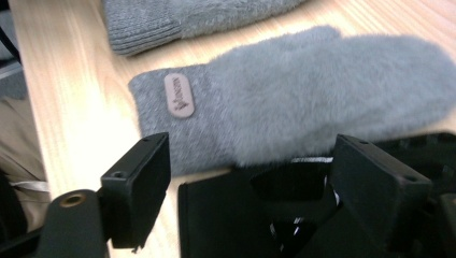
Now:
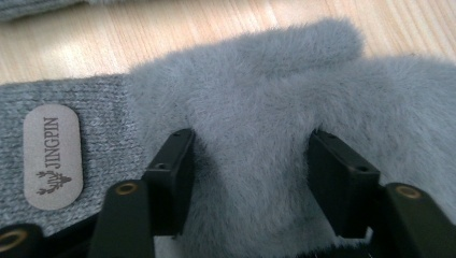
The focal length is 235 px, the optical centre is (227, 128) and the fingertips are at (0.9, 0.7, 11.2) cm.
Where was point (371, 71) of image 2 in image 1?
[351, 40]
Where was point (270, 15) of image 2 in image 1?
[281, 30]
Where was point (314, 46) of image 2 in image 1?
[312, 36]
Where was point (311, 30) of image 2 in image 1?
[309, 31]
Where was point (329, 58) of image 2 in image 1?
[323, 41]
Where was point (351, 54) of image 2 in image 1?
[334, 36]
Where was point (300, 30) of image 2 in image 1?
[302, 32]
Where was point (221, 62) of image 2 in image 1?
[261, 48]
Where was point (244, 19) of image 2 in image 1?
[266, 33]
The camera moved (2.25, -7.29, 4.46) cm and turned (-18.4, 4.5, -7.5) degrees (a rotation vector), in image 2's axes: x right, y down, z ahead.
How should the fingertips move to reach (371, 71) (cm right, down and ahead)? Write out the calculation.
Same point in image 1: (351, 40)
Lens distortion: small
Corrected for the turn = (351, 40) rotated by (18.4, -4.5, 7.5) degrees = (365, -35)
Disparity in y = -35 - 71 = -106 px
Pixels from centre = -35 - 128 = -163 px
Depth = (focal length * move down - pixels from centre * move ahead) / disparity = (235 * (-7.29) - (-163) * 4.46) / (-106) = (-1713.15 - (-726.98)) / (-106) = -986.17 / (-106) = 9.3 cm
Right of the camera = (x - centre x) * depth / focal length = (371 - 227) * 9.3 / 235 = 5.7 cm
Down from the camera = (y - centre y) * depth / focal length = (71 - 128) * 9.3 / 235 = -2.3 cm
From the fingertips = (right, down, depth) - fingertips = (5.7, -2.3, 9.3) - (0.9, 0.7, 11.2) = (4.8, -3.0, -1.9) cm
Between the fingers? no
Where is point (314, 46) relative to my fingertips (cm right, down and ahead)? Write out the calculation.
Same point in image 1: (312, 36)
Lens distortion: small
Corrected for the turn = (312, 36) rotated by (18.4, -4.5, 7.5) degrees = (324, -48)
Disparity in y = -48 - 46 = -94 px
Pixels from centre = -48 - 128 = -176 px
Depth = (focal length * move down - pixels from centre * move ahead) / disparity = (235 * (-7.29) - (-176) * 4.46) / (-94) = (-1713.15 - (-784.96)) / (-94) = -928.19 / (-94) = 9.9 cm
Right of the camera = (x - centre x) * depth / focal length = (314 - 227) * 9.9 / 235 = 3.7 cm
Down from the camera = (y - centre y) * depth / focal length = (46 - 128) * 9.9 / 235 = -3.5 cm
From the fingertips = (right, down, depth) - fingertips = (3.7, -3.5, 9.9) - (0.9, 0.7, 11.2) = (2.8, -4.2, -1.3) cm
Between the fingers? no
